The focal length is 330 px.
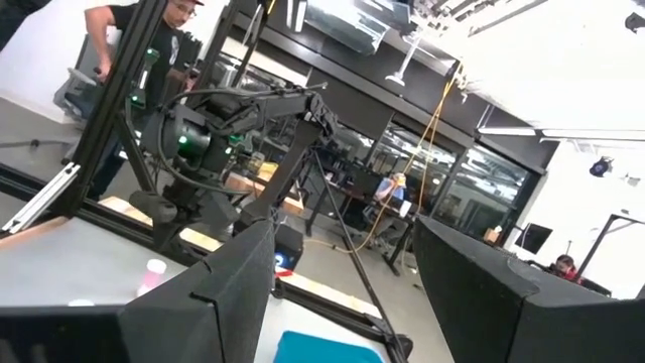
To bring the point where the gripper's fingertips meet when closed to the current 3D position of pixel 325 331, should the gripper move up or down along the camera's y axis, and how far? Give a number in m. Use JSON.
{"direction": "down", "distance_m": 0.290}

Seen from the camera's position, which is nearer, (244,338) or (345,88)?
(244,338)

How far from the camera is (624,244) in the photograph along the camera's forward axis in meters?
3.152

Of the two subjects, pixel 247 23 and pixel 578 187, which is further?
pixel 578 187

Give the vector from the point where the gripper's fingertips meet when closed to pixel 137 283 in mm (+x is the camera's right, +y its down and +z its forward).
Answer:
(-316, 158, 432)

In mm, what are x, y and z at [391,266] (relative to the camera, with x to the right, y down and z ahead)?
(927, 1161, 4273)

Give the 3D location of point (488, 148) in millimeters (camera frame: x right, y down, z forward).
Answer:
(2280, -397, 4425)

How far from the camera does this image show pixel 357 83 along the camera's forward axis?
13.851 ft

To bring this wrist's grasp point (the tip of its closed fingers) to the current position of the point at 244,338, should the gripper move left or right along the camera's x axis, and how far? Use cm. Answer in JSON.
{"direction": "left", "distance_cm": 2.8}

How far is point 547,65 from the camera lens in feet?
10.610

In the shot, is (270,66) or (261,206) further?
(270,66)

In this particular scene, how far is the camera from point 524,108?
13.539ft

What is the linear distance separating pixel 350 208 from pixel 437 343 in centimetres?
192.4

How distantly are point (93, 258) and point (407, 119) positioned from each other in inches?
164.53

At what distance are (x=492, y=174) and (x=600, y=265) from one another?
5.269 feet

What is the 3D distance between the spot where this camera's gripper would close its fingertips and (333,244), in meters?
4.046

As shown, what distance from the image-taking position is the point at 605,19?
2501mm

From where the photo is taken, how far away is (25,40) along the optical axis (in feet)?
9.764

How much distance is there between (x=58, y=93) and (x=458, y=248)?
3935 mm

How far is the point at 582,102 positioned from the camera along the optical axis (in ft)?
11.491

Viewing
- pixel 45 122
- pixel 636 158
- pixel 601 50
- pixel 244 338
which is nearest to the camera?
pixel 244 338

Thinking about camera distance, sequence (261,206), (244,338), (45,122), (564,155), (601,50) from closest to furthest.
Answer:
(244,338) → (261,206) → (601,50) → (45,122) → (564,155)

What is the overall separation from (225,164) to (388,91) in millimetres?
4053

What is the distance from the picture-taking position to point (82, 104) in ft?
9.913

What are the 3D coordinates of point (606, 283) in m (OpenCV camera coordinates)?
(2.792, 1.036, 3.158)

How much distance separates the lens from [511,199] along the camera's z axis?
4522mm

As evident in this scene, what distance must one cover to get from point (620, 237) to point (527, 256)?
2.723 ft
